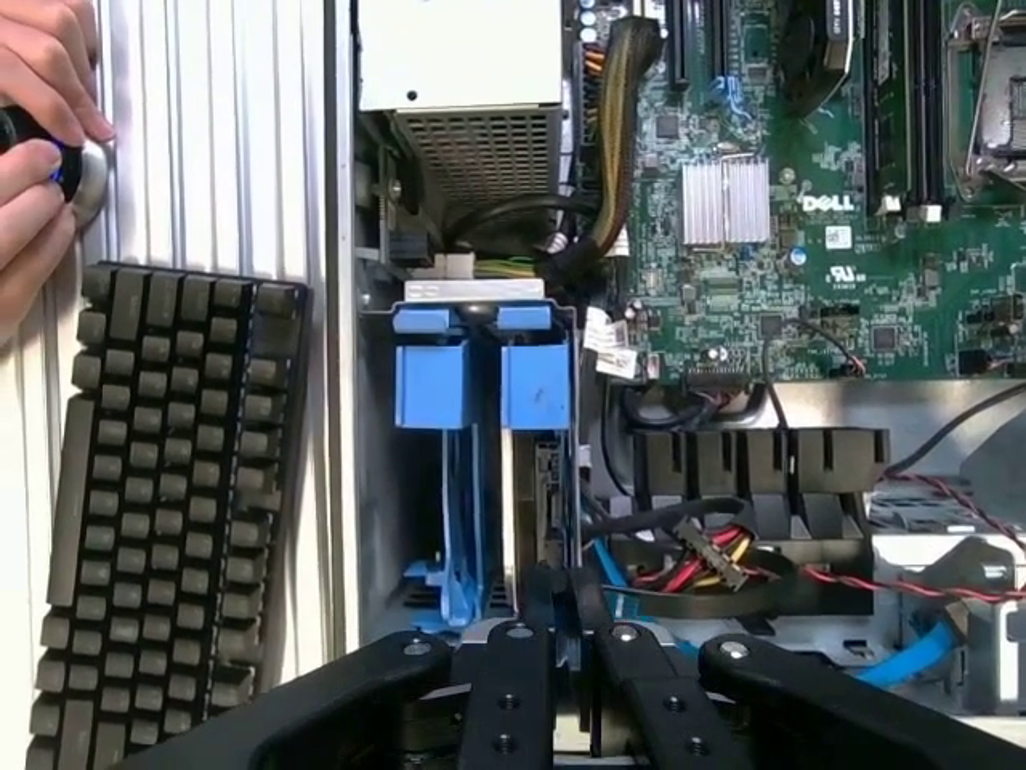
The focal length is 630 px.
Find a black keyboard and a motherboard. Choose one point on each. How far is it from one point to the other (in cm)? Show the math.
Black keyboard: pixel (183, 432), depth ~ 34.0 cm
Motherboard: pixel (824, 180), depth ~ 33.0 cm
Gap across the image ~ 36.8 cm
Depth gap = 34.0 - 33.0 = 1.0 cm
Total distance = sqrt(gap across the image**2 + depth gap**2) = sqrt(36.8**2 + 1.0**2) = 36.8 cm
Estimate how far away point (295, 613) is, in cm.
36.7
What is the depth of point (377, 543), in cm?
23.0
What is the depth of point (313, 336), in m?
0.365
